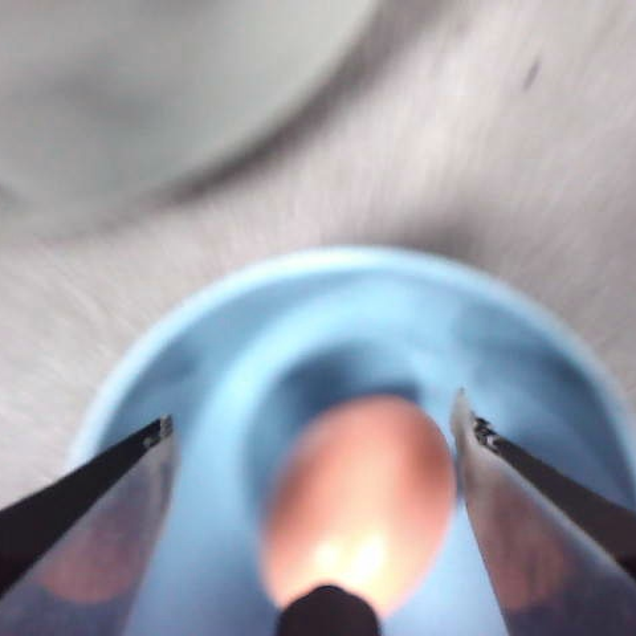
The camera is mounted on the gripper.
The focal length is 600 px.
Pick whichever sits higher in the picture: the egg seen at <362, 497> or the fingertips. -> The fingertips.
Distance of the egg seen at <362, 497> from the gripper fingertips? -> 1.8 centimeters.
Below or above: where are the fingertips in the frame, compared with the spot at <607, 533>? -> Above.
